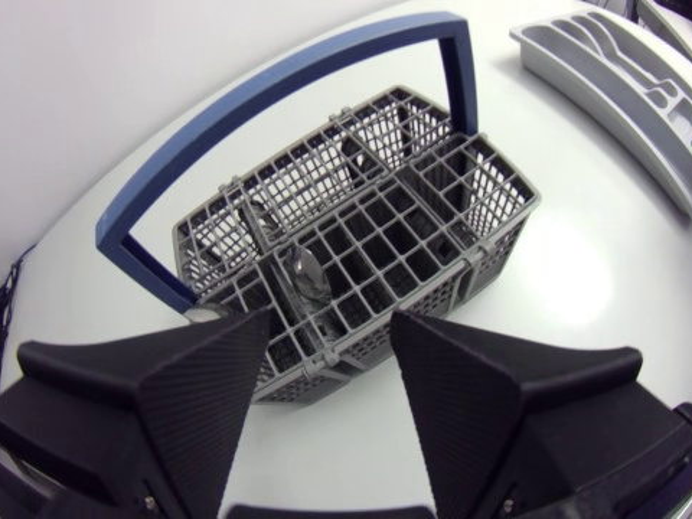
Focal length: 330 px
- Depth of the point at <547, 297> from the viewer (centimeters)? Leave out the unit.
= 25.3
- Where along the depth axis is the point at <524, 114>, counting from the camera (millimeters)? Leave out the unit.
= 340
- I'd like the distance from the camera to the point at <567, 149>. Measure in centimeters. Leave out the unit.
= 30.6
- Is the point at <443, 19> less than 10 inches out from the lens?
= Yes
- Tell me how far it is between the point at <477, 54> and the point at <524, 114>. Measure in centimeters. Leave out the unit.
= 15.4
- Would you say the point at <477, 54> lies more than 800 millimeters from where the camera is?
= No
